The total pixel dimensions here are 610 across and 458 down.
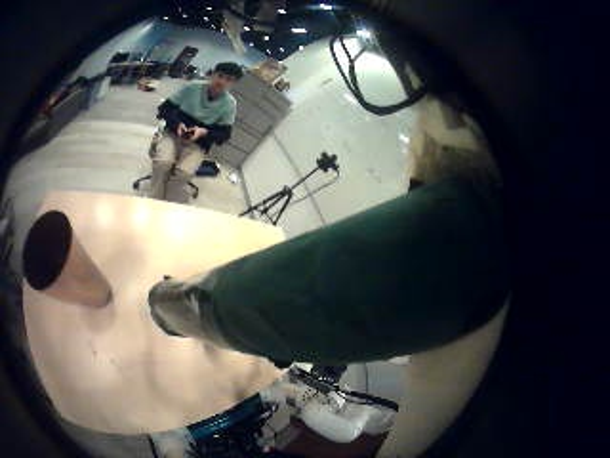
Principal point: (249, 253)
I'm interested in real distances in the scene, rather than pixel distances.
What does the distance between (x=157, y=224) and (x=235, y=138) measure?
2037 millimetres

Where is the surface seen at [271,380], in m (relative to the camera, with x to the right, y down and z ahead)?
(0.082, 0.520, 0.459)

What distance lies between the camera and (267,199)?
0.995 metres

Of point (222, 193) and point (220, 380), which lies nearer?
point (220, 380)

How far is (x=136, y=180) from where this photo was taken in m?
1.054

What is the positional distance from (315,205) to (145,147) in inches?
81.67

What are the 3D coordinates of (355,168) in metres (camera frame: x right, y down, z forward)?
(0.853, -0.702, 0.892)

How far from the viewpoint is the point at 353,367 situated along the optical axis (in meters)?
0.769

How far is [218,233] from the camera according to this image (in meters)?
0.586

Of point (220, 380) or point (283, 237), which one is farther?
point (283, 237)

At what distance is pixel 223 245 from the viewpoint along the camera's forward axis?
1.912 ft

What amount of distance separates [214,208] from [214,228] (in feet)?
3.662

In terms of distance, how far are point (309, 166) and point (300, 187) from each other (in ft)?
0.836

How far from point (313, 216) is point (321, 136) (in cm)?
90.2

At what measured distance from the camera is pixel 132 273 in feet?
1.080

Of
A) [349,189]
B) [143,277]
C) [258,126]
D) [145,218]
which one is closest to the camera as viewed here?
[143,277]

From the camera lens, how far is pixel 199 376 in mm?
326

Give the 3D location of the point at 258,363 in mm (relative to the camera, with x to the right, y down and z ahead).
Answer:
(25, 419, 461)

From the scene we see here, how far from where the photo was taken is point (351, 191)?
940 mm

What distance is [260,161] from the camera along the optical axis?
183.6 centimetres

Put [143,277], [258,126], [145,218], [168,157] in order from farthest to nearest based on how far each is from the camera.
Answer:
[258,126] > [168,157] > [145,218] > [143,277]

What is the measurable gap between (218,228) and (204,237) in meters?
0.086

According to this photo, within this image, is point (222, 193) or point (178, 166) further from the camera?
point (222, 193)
